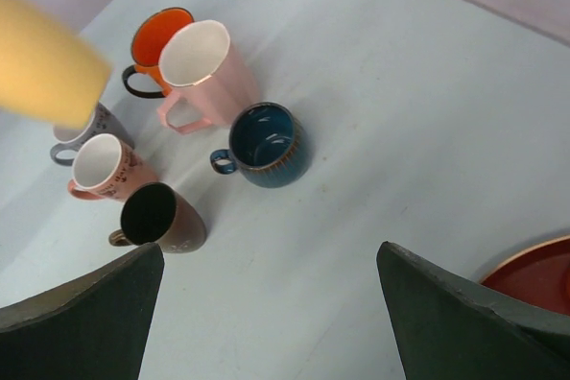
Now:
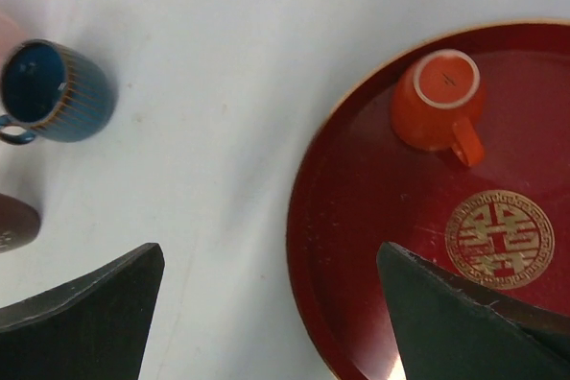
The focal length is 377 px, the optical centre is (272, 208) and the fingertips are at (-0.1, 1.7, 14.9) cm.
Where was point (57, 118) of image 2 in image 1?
[269, 168]
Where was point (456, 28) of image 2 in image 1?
out of view
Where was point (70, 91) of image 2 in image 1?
[289, 153]
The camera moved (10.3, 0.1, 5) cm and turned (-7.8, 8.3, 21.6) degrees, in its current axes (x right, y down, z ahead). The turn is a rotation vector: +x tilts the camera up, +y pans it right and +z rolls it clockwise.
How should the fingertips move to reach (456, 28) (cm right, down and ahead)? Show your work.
In image 1: out of view, so can't triangulate
Estimated depth ≈ 29.0 cm
Right of the camera ≈ 14.4 cm
Down from the camera ≈ -14.1 cm
Offset = (right, down, depth) − fingertips = (14.4, -14.1, 29.0) − (-0.1, 1.7, 14.9) = (14.5, -15.8, 14.1) cm
If I closed now, would that point be between the fingertips? no
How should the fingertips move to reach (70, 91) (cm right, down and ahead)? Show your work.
In image 1: (289, 153)
Lens distortion: small
With the camera's turn undone = (289, 153) rotated by (7.8, -8.3, -21.6) degrees = (203, 108)
Parallax in x = 203 − 70 = 133 px
Pixels from centre = 203 − 272 = -69 px
Depth = (focal length × move right − pixels from centre × move ahead) ÷ parallax = (377 × 10.3 − (-69) × 5) ÷ 133 = (3883.1 − (-345)) ÷ 133 = 4228.1 ÷ 133 = 31.8 cm
Right of the camera ≈ -17.3 cm
Down from the camera ≈ -10.0 cm
Offset = (right, down, depth) − fingertips = (-17.3, -10.0, 31.8) − (-0.1, 1.7, 14.9) = (-17.2, -11.7, 16.9) cm
If I closed now, would that point be between the fingertips? no
